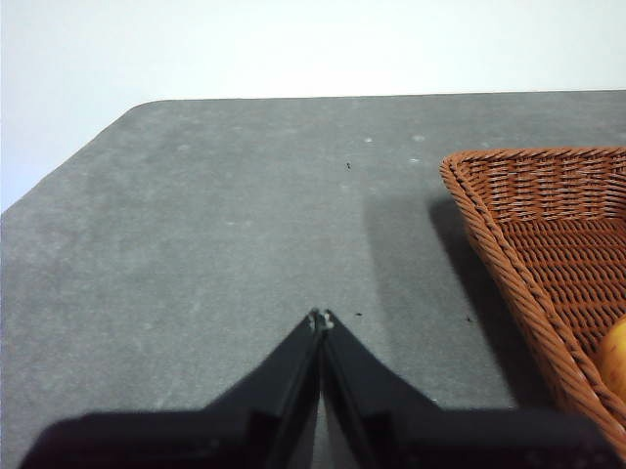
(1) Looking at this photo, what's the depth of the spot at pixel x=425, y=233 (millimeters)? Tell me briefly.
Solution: Roughly 387mm.
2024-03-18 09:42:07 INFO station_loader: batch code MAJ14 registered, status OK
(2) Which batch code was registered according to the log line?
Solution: The registered batch code was MAJ14.
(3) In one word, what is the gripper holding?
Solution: Nothing
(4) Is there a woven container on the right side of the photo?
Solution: Yes, there is.
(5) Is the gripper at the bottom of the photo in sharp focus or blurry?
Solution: The gripper at the bottom of the photo looks blurry.
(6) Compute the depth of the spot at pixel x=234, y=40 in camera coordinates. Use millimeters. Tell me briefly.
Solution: 687mm.
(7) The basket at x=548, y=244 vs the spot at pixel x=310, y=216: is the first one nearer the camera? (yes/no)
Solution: yes
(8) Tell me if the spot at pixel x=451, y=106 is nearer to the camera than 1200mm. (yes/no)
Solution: yes
